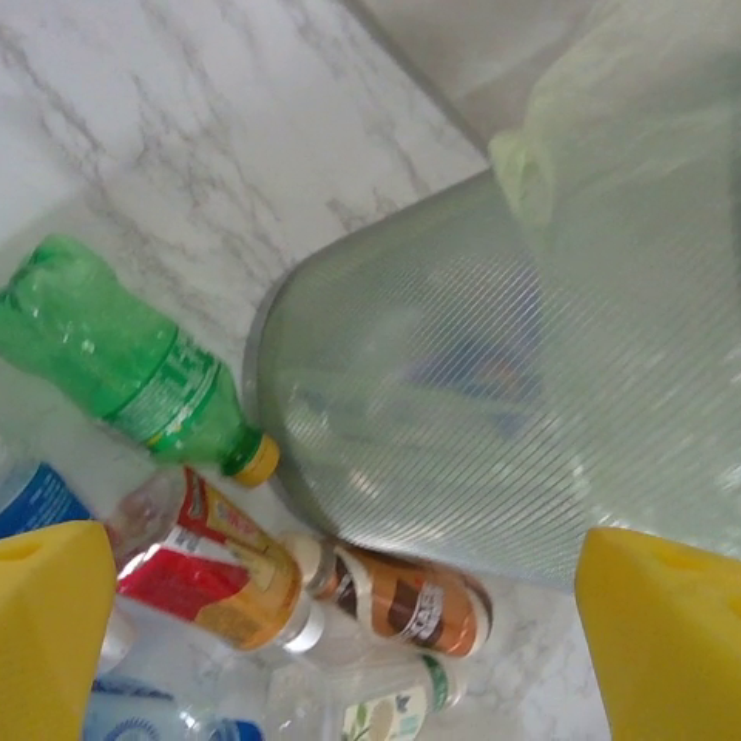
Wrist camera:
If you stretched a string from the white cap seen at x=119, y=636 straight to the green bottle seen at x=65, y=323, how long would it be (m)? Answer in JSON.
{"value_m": 0.139}
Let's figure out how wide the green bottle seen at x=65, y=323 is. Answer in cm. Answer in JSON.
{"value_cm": 5.4}
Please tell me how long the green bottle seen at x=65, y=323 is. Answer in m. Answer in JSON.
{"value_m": 0.157}
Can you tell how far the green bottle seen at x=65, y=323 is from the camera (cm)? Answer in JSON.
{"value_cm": 25.8}
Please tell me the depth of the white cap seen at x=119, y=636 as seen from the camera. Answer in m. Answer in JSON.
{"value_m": 0.264}
